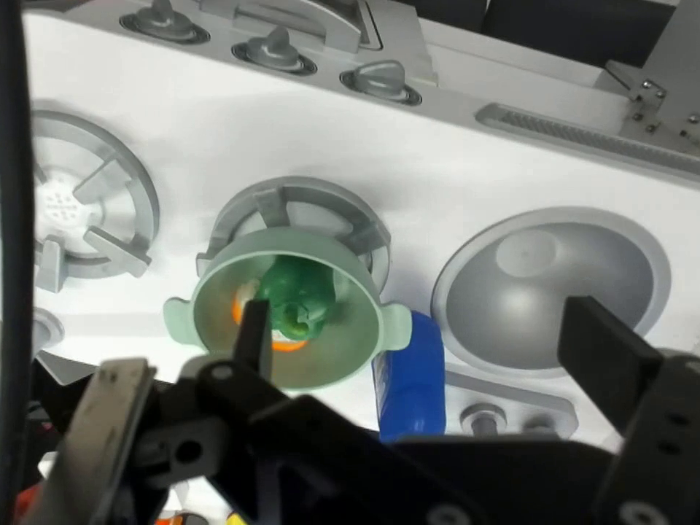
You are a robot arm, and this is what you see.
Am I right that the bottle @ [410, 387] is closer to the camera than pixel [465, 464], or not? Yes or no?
No
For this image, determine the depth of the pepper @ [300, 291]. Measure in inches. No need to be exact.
12 in
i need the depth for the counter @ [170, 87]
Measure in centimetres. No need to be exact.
32 cm
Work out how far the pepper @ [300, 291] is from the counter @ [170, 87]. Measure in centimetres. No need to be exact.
15 cm
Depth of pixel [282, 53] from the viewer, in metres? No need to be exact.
0.34 m
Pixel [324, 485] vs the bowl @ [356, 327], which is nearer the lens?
Pixel [324, 485]
